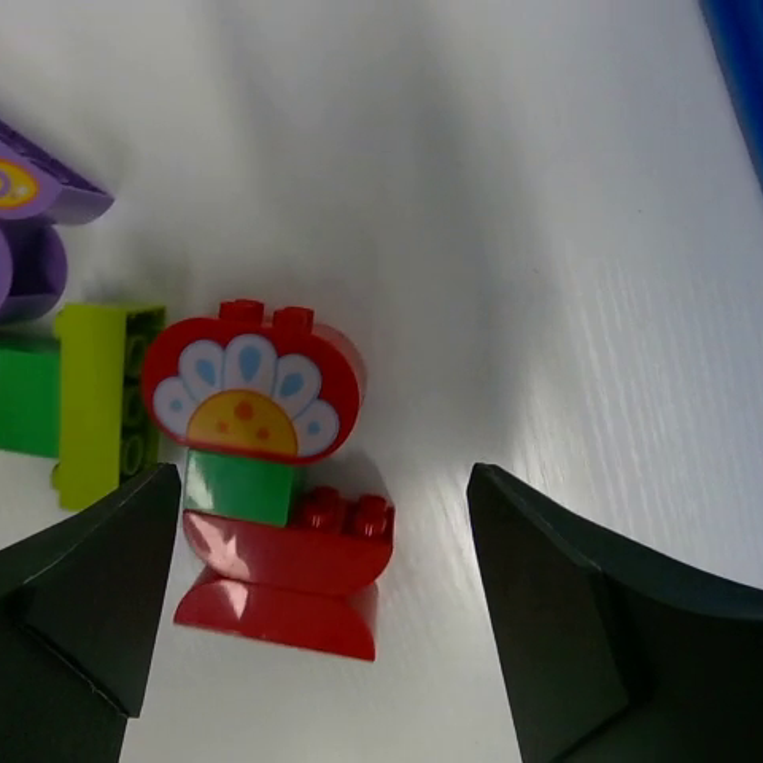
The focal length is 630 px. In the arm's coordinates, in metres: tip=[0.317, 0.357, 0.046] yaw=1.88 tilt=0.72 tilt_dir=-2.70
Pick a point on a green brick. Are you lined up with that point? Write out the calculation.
Green brick: at (229, 485)
Where the gripper would land if it went straight down: (334, 451)
Error right in the picture ~ -0.031 m
Error up in the picture ~ -0.011 m
Picture right, in the arm's axes = (cos(yaw), sin(yaw)) = (cos(1.88), sin(1.88)) = (-0.304, 0.953)
Picture up, in the arm's axes = (-sin(yaw), cos(yaw)) = (-0.953, -0.304)
Move = error right * picture right + error up * picture up = -0.031 * (-0.304, 0.953) + (-0.011) * (-0.953, -0.304) = (0.020, -0.026) m
New position = tip + move = (0.317, 0.357) + (0.020, -0.026) = (0.337, 0.331) m
Length of the move = sqrt(0.020**2 + (-0.026)**2) = 0.033 m
Lined up (within 0.02 m)? 0.033 >= 0.02, so no
